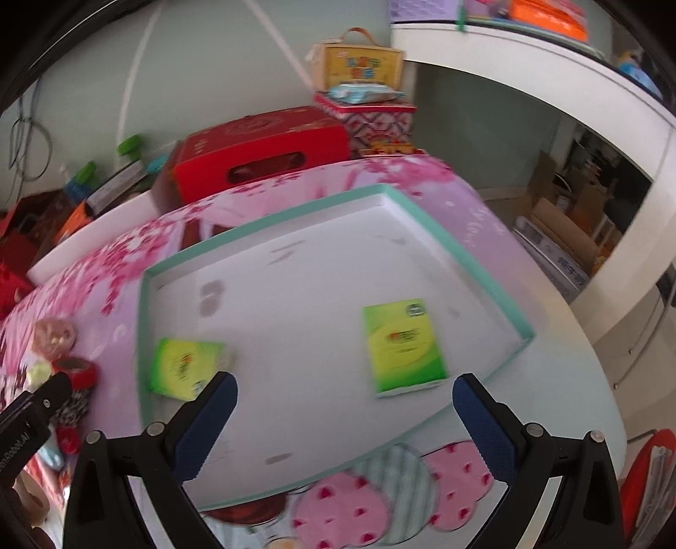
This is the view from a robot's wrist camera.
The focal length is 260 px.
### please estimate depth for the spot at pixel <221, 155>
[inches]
14.8

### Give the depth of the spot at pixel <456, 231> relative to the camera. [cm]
27.9

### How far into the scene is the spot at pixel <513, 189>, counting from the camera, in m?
1.151

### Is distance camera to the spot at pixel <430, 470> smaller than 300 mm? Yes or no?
Yes

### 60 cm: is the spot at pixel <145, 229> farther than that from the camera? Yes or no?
No

